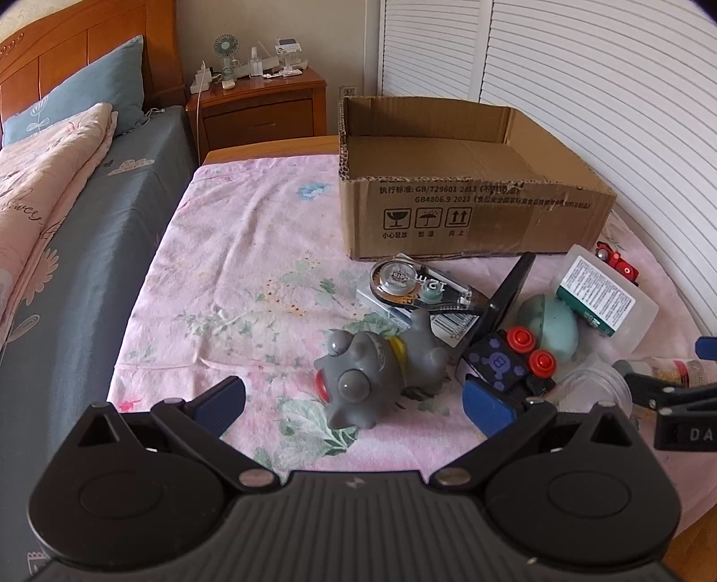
Input: Verify: pixel column 522, row 393 has smaller depth from the camera than pixel column 459, row 216.
A. No B. Yes
Output: B.
Input: Which of pixel column 330, row 206 and pixel column 583, row 310 is at the front, depth-wise?
A. pixel column 330, row 206 B. pixel column 583, row 310
Output: B.
Input: Tell me if pixel column 411, row 208 is beyond 14 cm from the camera.
A. No B. Yes
Output: B.
Input: What depth does the camera see pixel column 204, row 332 at?
A. 7.7 cm B. 22.8 cm C. 39.3 cm D. 13.2 cm
Output: B.
Input: How far is pixel column 140, row 366 away from pixel column 411, row 208?
A. 23.3 cm B. 10.9 cm
Output: A.
Input: Camera distance of pixel column 140, row 366?
A. 5.1 cm B. 41.8 cm C. 10.3 cm D. 20.7 cm
Output: D.
Input: Give an estimate of the distance between pixel column 459, row 216 and pixel column 583, row 310.
A. 11.9 cm B. 23.7 cm
Output: A.
